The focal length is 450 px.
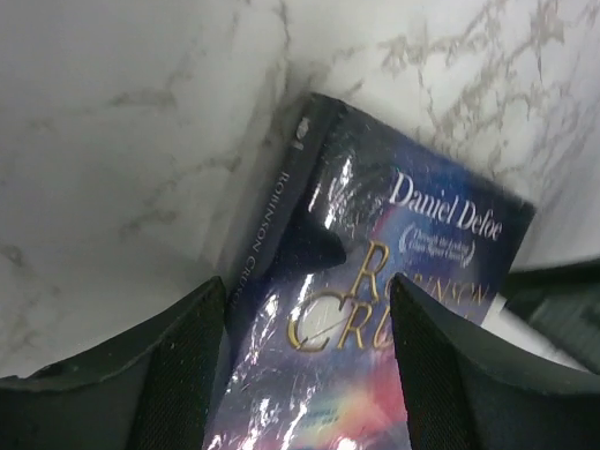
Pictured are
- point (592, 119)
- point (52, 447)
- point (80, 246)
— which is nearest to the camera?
point (52, 447)

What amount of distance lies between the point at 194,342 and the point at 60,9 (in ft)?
0.27

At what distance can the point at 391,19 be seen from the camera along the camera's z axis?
0.15 metres

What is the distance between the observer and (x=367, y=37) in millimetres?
149

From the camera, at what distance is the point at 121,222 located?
4.91 inches

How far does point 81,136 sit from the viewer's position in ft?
0.36

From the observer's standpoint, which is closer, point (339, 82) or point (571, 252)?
point (339, 82)

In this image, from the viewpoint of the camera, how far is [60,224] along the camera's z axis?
0.380 ft

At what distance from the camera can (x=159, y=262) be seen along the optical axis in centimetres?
13.6

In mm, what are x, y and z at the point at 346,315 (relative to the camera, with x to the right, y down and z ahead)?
(17, 33, 165)

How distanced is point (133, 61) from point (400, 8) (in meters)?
0.09

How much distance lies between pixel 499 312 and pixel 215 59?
235 mm

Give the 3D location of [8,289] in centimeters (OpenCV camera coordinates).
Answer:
(-7.4, 1.6, 11.4)

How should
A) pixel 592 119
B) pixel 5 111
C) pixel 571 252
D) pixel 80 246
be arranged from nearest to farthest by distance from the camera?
pixel 5 111 < pixel 80 246 < pixel 592 119 < pixel 571 252

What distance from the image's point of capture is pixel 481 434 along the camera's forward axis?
6.7cm

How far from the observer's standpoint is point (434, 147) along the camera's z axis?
18.9 centimetres

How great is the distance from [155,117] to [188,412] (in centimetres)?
7.5

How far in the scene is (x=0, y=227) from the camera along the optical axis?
108 mm

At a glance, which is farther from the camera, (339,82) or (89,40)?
(339,82)

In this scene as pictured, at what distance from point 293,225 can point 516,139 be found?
14.5cm

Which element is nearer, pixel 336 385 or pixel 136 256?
pixel 136 256

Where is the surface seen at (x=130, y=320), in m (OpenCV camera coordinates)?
(-0.051, 0.029, 0.138)

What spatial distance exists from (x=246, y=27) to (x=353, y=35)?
0.128 feet
